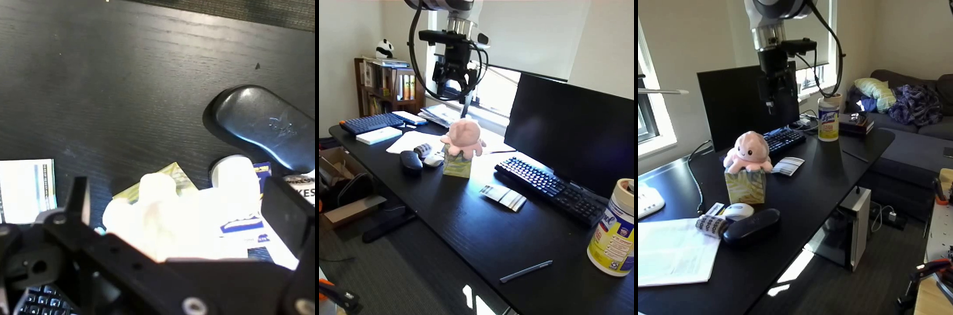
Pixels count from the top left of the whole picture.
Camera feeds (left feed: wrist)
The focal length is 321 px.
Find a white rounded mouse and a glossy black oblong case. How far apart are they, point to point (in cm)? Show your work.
White rounded mouse: at (234, 172), depth: about 45.7 cm
Glossy black oblong case: at (268, 127), depth: about 42.5 cm
Difference across the image: about 7.0 cm
Depth difference = 45.7 - 42.5 = 3.2 cm
Straight-line distance = sqrt(difference across the image^2 + depth difference^2) = sqrt(7.0^2 + 3.2^2) = 7.7 cm
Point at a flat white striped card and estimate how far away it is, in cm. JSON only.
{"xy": [6, 192], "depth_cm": 47.9}
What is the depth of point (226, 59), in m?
0.45
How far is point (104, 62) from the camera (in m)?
0.45
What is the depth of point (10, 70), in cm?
44.8
